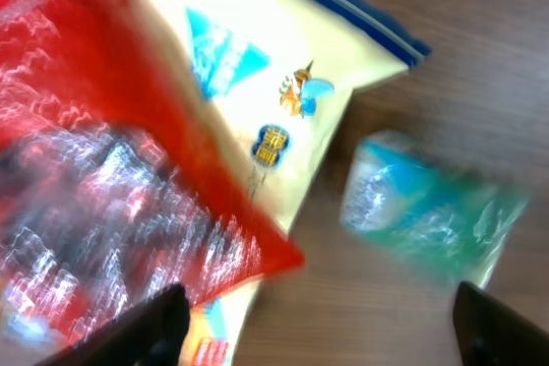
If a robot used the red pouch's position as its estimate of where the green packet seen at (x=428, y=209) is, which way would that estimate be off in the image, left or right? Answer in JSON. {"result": "left"}
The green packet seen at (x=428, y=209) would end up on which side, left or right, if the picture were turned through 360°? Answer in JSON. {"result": "right"}
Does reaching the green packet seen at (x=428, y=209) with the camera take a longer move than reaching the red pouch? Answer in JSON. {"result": "yes"}
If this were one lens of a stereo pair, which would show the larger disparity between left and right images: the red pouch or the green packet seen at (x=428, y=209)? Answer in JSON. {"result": "the red pouch"}
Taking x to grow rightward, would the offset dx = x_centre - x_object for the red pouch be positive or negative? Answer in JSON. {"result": "positive"}
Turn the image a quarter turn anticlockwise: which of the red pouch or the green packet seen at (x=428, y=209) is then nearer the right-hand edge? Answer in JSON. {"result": "the green packet"}
